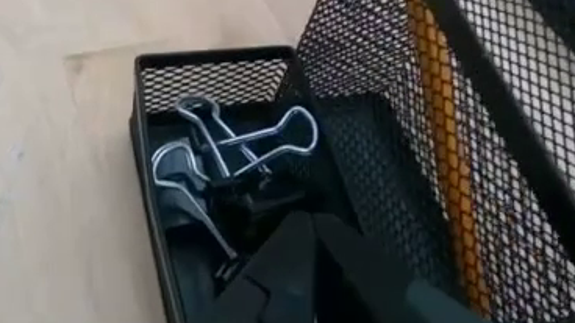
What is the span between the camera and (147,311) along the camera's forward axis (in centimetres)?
14.8

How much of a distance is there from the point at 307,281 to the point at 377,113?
9.1 cm

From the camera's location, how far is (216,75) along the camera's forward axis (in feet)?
0.525

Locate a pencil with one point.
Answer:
[433, 97]

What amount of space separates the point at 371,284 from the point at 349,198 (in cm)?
9.0

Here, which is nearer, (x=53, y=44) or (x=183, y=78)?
(x=183, y=78)

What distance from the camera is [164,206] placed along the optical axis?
0.152 metres

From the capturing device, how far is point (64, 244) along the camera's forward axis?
0.493 feet

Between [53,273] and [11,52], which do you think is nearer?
[53,273]

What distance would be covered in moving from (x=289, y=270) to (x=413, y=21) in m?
0.080

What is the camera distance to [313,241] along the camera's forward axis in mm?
90

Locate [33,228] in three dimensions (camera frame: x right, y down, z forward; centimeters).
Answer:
(-7.7, 2.0, 14.9)

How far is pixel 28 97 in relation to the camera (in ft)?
0.557

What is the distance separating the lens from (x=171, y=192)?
15.2cm

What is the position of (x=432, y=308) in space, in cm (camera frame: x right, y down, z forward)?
(1.8, 1.9, 6.6)

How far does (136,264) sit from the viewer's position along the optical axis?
0.506ft

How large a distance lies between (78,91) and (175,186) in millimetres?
59
